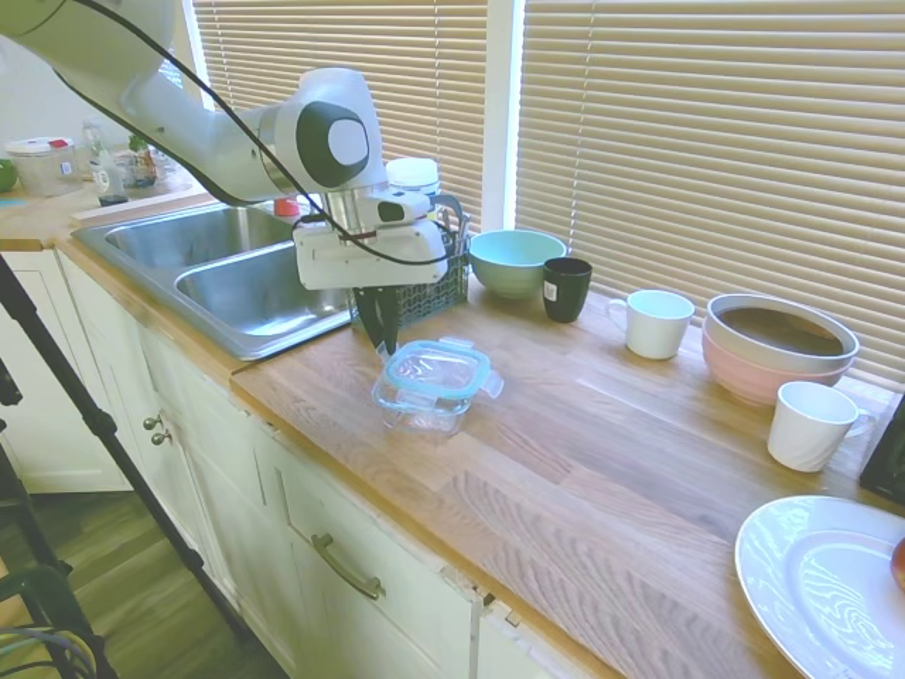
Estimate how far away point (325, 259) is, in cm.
71.1
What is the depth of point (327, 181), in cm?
56.2
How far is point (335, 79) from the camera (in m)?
0.594
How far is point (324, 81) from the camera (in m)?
0.587
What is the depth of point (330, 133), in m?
0.545
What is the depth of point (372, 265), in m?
0.692
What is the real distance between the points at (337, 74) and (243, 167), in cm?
14.6
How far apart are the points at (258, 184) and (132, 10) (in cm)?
22.6
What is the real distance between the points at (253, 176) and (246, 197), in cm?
4.2
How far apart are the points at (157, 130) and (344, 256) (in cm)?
25.1
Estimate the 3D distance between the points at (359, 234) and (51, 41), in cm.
35.6
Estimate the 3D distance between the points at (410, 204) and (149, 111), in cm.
27.1
